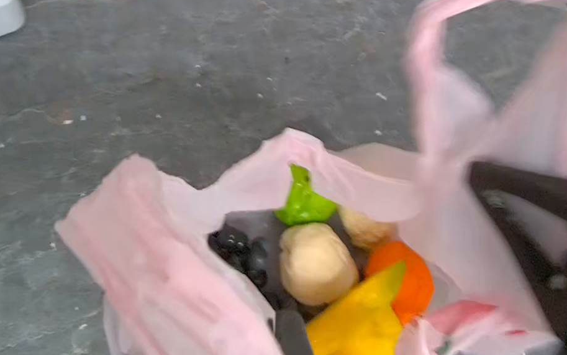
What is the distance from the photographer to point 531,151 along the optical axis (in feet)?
0.654

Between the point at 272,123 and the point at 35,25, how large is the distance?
10.93 inches

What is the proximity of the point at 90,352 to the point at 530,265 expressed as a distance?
0.324 metres

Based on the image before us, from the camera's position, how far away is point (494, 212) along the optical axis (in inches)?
8.30

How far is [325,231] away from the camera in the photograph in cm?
38.4

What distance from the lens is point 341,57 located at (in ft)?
1.788

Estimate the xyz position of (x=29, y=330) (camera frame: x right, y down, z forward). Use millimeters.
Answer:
(-202, 110, 348)

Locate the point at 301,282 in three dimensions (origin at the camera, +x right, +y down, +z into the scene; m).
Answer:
(0.015, 0.080, 0.372)

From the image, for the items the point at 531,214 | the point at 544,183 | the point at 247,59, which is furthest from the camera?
the point at 247,59

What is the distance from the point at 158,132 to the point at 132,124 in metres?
0.028

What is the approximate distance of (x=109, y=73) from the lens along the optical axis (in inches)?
17.26

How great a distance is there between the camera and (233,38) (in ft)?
1.650

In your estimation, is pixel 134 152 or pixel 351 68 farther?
pixel 351 68

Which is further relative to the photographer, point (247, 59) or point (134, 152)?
point (247, 59)

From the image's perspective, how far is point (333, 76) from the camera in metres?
0.530

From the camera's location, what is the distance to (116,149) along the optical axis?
0.414 m

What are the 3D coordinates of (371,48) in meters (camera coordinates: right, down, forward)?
(0.122, -0.170, 0.566)

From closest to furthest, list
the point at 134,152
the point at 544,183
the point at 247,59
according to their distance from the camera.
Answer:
the point at 544,183
the point at 134,152
the point at 247,59

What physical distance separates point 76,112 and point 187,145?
11.4 centimetres

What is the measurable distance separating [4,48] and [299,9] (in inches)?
13.89

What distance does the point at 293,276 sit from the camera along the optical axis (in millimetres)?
375

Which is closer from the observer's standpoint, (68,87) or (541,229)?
(541,229)

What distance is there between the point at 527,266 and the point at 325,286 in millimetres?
194
